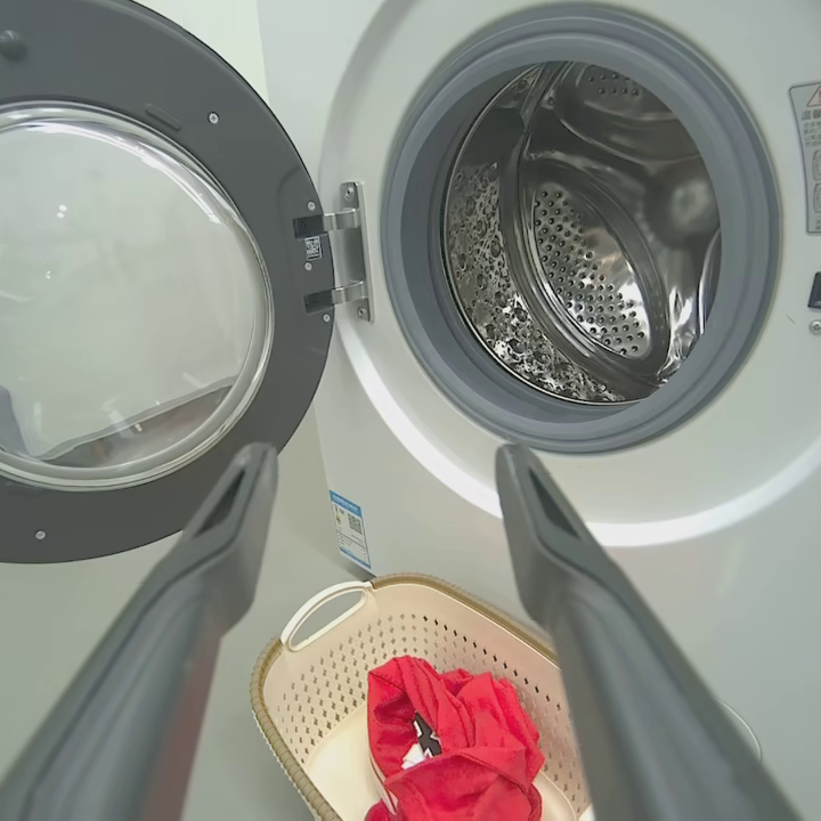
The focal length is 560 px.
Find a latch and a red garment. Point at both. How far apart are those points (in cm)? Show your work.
Latch: pixel (342, 224), depth ≈ 53.3 cm
Red garment: pixel (469, 782), depth ≈ 40.9 cm
Difference in the image plane ≈ 47.4 cm
Depth difference = 53.3 − 40.9 = 12.4 cm
Total distance = √(difference in the image plane² + depth difference²) = √(47.4² + 12.4²) = 49.0 cm
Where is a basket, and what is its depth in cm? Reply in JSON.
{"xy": [413, 617], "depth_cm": 59.4}
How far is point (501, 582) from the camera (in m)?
0.559
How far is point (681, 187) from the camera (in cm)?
60.0
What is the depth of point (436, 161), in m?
0.469
